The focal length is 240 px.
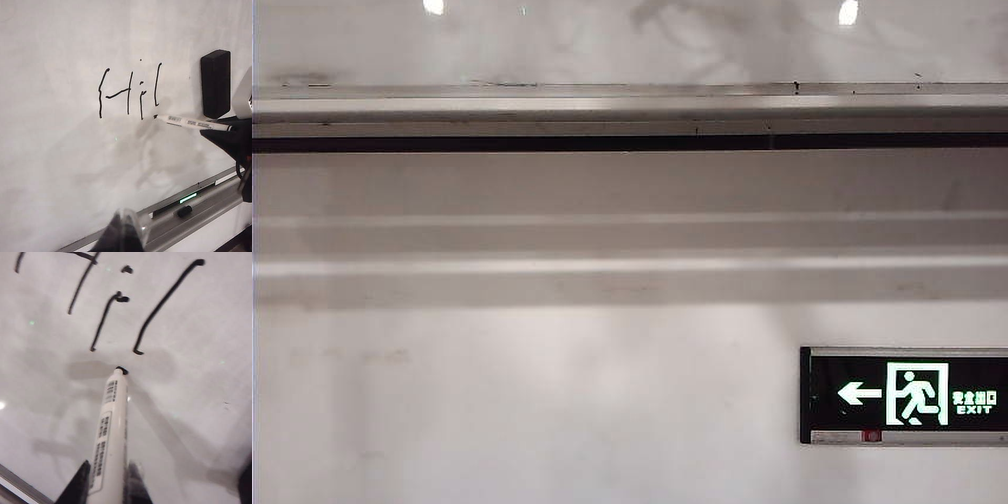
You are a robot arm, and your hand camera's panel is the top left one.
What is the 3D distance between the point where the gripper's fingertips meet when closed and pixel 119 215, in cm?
37.9

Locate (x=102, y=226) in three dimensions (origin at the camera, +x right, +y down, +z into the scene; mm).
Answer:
(-43, 183, 440)

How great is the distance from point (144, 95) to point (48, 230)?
256 mm

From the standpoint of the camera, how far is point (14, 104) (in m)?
0.284

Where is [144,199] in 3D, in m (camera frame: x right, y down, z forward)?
(0.037, 0.148, 0.475)

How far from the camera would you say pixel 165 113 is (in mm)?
414

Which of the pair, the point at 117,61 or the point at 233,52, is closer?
the point at 117,61

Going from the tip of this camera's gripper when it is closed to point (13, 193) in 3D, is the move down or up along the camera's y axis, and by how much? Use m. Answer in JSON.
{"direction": "down", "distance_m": 0.050}

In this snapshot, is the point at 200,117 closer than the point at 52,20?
No

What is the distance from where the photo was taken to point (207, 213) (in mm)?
517

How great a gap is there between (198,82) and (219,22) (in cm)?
10.7

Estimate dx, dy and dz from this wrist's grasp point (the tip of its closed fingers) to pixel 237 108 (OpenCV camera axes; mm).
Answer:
(120, -57, 149)

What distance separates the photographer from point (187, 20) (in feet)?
1.202

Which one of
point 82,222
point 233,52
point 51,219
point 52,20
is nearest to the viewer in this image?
point 52,20

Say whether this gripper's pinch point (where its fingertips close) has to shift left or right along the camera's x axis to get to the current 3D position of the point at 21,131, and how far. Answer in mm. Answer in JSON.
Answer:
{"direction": "left", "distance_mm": 124}

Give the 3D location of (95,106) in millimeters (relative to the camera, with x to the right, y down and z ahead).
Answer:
(-43, -27, 338)

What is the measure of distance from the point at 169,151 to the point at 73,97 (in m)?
0.226

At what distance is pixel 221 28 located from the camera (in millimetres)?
410

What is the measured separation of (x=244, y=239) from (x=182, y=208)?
1303mm

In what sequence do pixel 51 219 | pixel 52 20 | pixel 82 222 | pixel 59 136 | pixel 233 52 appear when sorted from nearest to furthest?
pixel 52 20 → pixel 59 136 → pixel 51 219 → pixel 82 222 → pixel 233 52

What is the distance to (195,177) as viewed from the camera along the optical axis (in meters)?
0.540

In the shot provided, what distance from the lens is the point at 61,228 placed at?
39.0cm

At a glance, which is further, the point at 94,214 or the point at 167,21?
the point at 94,214

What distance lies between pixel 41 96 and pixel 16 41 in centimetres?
6.5

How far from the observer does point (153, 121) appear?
0.406 meters

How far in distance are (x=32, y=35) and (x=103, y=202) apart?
0.922 feet

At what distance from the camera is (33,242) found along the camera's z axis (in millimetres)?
371
